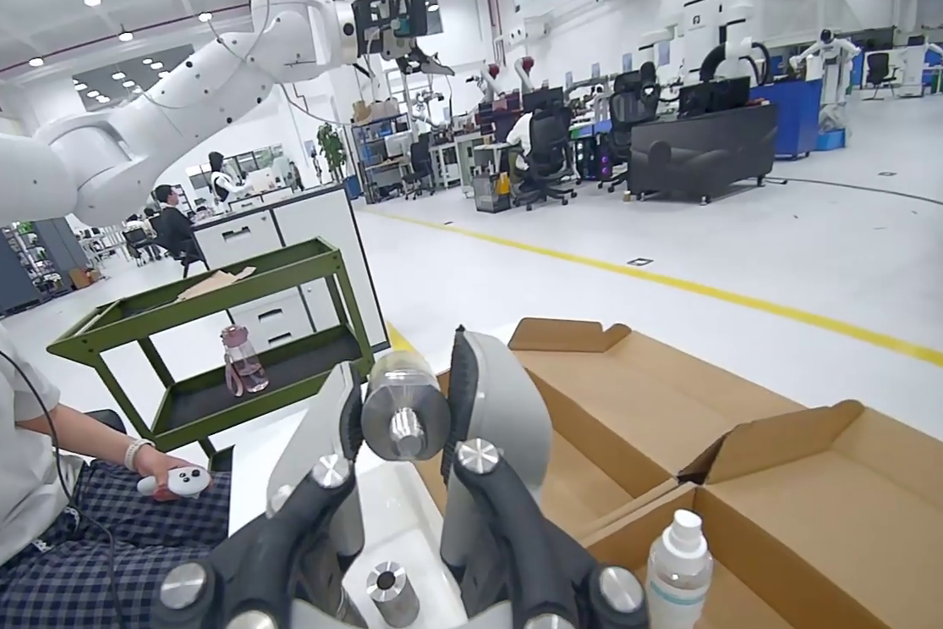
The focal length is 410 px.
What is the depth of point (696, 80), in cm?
328.2
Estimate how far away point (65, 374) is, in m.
3.046
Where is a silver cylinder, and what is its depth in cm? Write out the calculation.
Position in the image: (389, 587)
Edges: (378, 565), (408, 626)
Size in pixels = √((408 − 378)² + (626 − 565)²) = 68 px
True size ≈ 6.3 cm
Depth = focal length × true size ÷ size in pixels = 410 × 6.3 ÷ 68 = 38.0 cm
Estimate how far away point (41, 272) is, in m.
4.761
